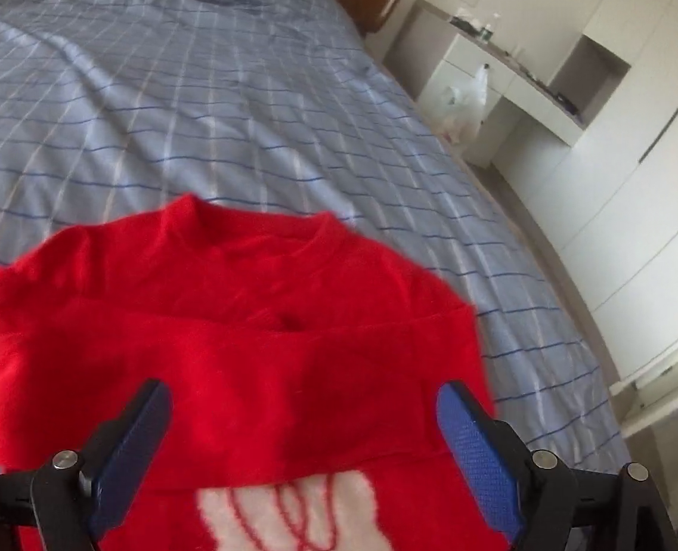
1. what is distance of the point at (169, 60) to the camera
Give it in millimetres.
488
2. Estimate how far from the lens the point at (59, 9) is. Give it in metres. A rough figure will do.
0.48
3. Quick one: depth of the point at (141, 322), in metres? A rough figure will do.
0.21
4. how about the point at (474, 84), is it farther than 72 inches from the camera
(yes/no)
No
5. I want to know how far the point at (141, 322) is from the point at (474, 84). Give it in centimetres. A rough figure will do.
166
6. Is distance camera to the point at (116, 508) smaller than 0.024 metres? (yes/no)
No
